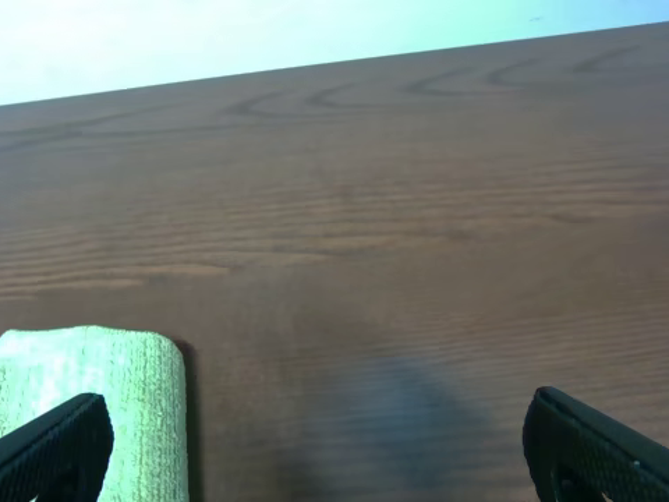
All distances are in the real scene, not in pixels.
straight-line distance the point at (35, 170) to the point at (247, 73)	27.8cm
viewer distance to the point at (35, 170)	43.2cm
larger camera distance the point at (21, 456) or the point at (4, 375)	the point at (4, 375)
